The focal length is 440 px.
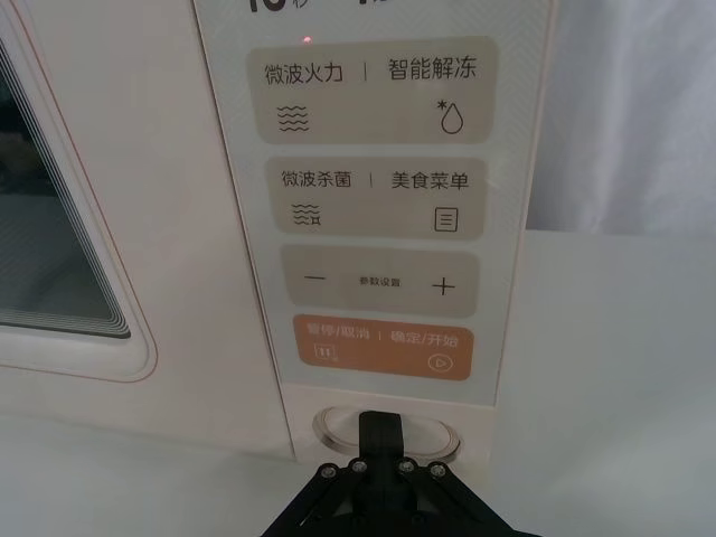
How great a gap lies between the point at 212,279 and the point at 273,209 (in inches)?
1.49

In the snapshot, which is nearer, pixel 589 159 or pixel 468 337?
pixel 468 337

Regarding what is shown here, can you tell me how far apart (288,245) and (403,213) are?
3.7 cm

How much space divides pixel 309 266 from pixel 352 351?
0.035 metres

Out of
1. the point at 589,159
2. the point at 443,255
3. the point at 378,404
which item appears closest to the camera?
the point at 443,255

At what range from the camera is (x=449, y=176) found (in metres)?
0.109

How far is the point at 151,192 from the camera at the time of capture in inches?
5.25

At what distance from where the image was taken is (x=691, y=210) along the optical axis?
419 millimetres

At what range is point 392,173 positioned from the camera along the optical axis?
0.112 metres

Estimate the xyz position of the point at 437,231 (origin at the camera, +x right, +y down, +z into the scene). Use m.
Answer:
(0.022, -0.011, 0.118)

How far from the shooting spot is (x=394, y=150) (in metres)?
0.109

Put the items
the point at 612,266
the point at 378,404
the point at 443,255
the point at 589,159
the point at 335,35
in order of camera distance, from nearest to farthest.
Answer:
the point at 335,35 < the point at 443,255 < the point at 378,404 < the point at 612,266 < the point at 589,159

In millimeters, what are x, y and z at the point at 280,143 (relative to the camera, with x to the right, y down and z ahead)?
(-20, -33, 114)

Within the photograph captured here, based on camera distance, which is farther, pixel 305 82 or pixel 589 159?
pixel 589 159

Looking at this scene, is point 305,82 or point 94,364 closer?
point 305,82

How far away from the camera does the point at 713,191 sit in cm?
40.6

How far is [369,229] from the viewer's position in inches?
4.82

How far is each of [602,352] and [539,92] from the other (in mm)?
212

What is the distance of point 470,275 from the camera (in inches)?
4.87

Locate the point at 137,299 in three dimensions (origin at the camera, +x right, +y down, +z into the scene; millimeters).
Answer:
(-81, 10, 162)

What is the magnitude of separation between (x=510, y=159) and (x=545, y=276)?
245 millimetres

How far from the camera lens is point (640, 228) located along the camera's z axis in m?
0.439
